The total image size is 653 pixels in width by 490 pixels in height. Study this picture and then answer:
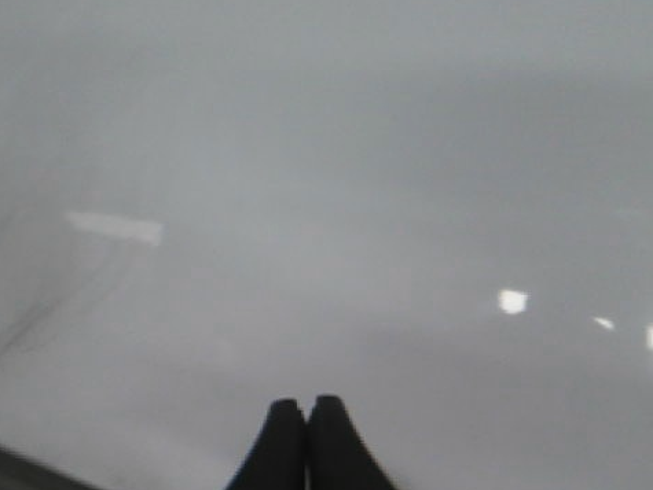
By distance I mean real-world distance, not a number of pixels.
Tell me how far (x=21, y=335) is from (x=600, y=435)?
18.0cm

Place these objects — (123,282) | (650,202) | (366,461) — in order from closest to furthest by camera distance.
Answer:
(366,461) → (650,202) → (123,282)

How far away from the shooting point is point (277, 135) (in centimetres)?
19.5

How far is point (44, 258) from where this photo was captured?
217 millimetres

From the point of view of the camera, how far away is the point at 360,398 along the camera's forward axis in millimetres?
193

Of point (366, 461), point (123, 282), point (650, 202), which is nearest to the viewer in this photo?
point (366, 461)

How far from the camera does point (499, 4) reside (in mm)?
179

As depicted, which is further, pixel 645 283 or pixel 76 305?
pixel 76 305

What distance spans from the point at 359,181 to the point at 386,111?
0.067ft

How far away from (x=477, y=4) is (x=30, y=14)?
0.136m

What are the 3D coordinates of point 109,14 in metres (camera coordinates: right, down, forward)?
(-0.065, -0.069, 0.204)

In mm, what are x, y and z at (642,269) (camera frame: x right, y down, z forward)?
(78, 6, 170)

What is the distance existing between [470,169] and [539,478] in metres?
0.084

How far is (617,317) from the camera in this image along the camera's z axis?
0.564 feet

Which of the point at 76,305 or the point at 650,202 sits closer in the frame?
the point at 650,202

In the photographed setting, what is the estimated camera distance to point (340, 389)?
0.194 m

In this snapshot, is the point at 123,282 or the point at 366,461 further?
the point at 123,282

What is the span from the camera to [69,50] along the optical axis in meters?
0.209

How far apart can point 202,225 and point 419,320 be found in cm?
7.0

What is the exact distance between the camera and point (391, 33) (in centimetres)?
18.7

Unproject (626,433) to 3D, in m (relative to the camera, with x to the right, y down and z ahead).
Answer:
(0.076, 0.048, 0.172)

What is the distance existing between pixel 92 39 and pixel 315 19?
70 mm

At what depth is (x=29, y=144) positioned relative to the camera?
0.710 feet
